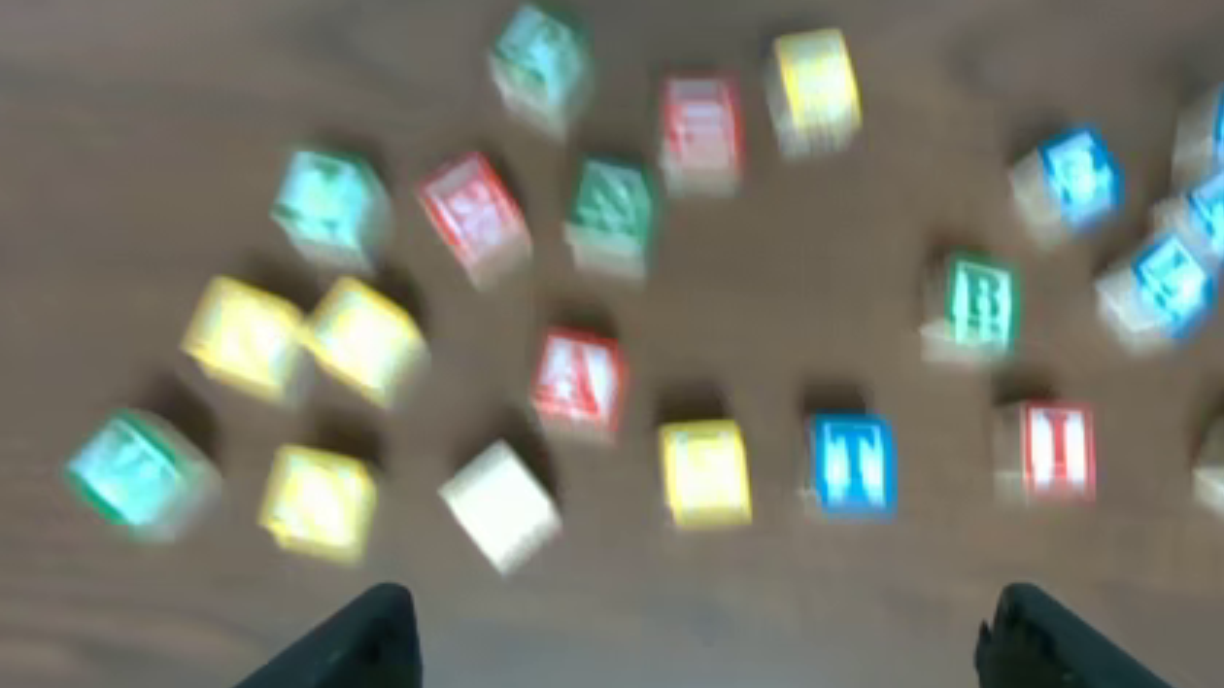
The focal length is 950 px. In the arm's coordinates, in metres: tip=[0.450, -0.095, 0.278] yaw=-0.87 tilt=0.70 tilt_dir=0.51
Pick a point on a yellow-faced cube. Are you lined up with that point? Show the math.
Yellow-faced cube: pixel (322, 488)
Going straight down, the gripper lands at: (578, 552)
Error right in the picture ~ -0.091 m
Error up in the picture ~ 0.022 m
Picture right, in the arm's axes = (cos(yaw), sin(yaw)) = (cos(-0.87), sin(-0.87)) = (0.645, -0.764)
Picture up, in the arm's axes = (-sin(yaw), cos(yaw)) = (0.764, 0.645)
Move = error right * picture right + error up * picture up = -0.091 * (0.645, -0.764) + 0.022 * (0.764, 0.645) = (-0.042, 0.084) m
Goal = tip + move = (0.450, -0.095) + (-0.042, 0.084) = (0.408, -0.011) m
Length of the move = sqrt((-0.042)**2 + 0.084**2) = 0.094 m
Lined up (within 0.02 m)? 0.094 >= 0.02, so no
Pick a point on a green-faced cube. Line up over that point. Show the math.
Green-faced cube: pixel (141, 473)
Going straight down, the gripper lands at: (578, 552)
Error right in the picture ~ -0.153 m
Error up in the picture ~ 0.027 m
Picture right, in the arm's axes = (cos(yaw), sin(yaw)) = (cos(-0.87), sin(-0.87)) = (0.645, -0.764)
Picture up, in the arm's axes = (-sin(yaw), cos(yaw)) = (0.764, 0.645)
Move = error right * picture right + error up * picture up = -0.153 * (0.645, -0.764) + 0.027 * (0.764, 0.645) = (-0.078, 0.134) m
Goal = tip + move = (0.450, -0.095) + (-0.078, 0.134) = (0.372, 0.039) m
Length of the move = sqrt((-0.078)**2 + 0.134**2) = 0.155 m
Lined up already (within 0.02 m)? 0.155 >= 0.02, so no
